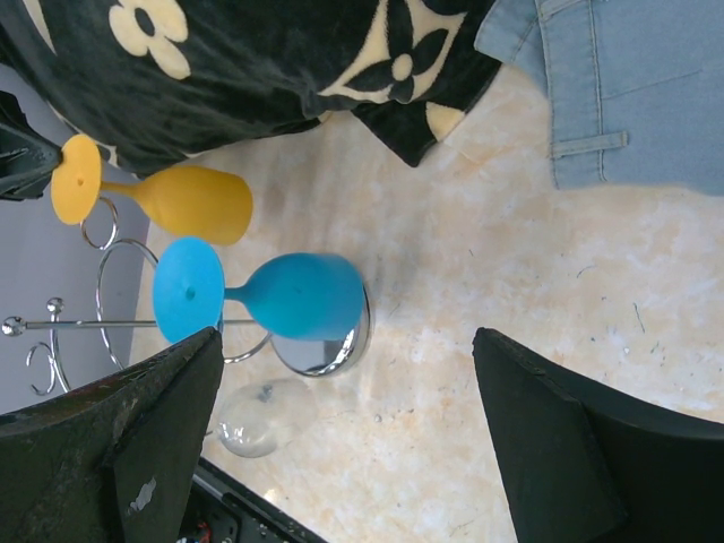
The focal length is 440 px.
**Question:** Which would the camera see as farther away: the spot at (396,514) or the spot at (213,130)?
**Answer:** The spot at (213,130) is the more distant one.

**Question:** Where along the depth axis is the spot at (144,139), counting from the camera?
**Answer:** It's 0.589m away.

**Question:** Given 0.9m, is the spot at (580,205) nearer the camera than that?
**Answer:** Yes.

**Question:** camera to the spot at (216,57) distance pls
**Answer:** 0.420m or so.

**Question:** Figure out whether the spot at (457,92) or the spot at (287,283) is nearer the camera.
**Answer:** It looks like the spot at (287,283) is nearer.

